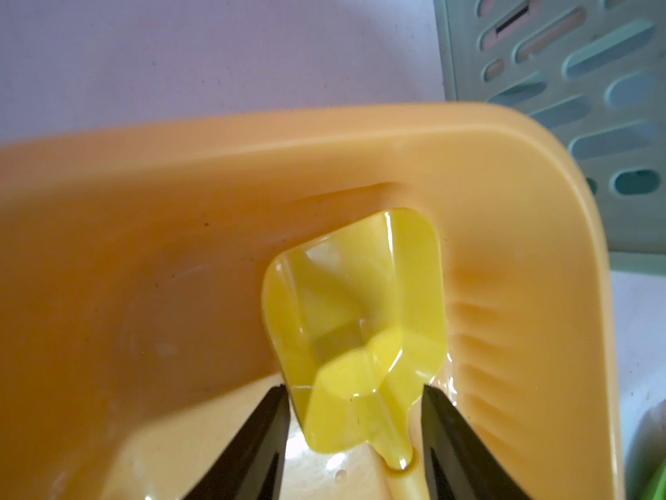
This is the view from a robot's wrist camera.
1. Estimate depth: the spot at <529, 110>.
9.8 centimeters
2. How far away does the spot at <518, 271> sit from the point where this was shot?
9.8 centimeters
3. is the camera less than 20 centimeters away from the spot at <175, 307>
Yes
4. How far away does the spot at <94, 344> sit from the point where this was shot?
9.2 centimeters
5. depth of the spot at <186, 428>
10.4 centimeters
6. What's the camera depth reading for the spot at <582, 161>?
8.5 centimeters
